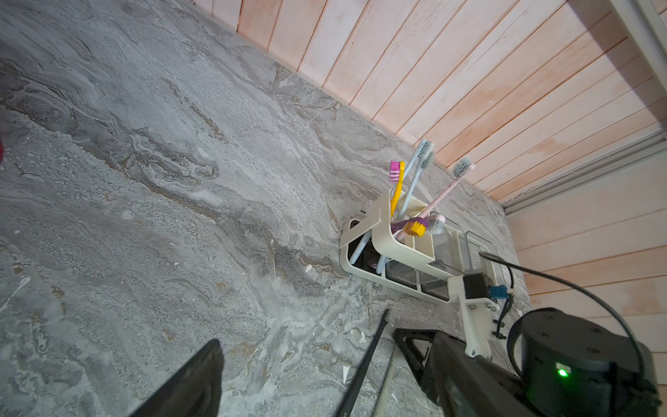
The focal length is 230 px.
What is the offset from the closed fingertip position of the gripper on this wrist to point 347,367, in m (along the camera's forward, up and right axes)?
(0.204, -0.134, 0.026)

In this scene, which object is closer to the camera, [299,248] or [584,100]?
[299,248]

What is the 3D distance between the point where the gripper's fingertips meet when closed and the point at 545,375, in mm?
200

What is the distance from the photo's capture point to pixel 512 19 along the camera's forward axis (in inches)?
16.02

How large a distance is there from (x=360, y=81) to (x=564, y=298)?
0.709 m

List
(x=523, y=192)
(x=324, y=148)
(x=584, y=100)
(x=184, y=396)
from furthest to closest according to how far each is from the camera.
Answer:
(x=523, y=192) → (x=584, y=100) → (x=324, y=148) → (x=184, y=396)

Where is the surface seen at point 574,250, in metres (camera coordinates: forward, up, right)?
(0.600, -0.088, 0.635)

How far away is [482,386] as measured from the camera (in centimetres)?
6.6

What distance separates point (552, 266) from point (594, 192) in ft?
0.669

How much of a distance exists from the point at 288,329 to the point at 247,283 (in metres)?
0.073

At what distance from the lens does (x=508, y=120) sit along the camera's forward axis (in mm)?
547

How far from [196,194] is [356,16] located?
1.351 feet

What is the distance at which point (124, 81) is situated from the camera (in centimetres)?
30.5

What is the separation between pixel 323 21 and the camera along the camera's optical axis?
1.459 ft

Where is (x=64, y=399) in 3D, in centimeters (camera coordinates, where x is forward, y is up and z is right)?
(18.2, -13.7, -20.7)

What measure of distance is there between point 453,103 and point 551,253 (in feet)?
1.572

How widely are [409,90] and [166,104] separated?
0.466m

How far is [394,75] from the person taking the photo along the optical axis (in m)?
0.503

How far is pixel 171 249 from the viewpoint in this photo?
10.12 inches

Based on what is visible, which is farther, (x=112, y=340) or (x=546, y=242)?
(x=546, y=242)

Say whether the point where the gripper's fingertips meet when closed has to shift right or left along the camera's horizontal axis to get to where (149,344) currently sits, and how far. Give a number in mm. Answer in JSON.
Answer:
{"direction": "left", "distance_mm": 167}

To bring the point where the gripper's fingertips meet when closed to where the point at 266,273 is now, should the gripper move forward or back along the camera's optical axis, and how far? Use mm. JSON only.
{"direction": "forward", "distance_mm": 202}

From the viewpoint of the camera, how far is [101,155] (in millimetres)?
260

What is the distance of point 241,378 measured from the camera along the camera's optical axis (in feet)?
0.794

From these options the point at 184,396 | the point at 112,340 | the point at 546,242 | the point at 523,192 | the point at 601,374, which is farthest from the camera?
the point at 523,192

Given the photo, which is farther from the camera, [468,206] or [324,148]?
[468,206]

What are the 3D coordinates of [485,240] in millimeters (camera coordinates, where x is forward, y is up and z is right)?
(597, -65, 406)
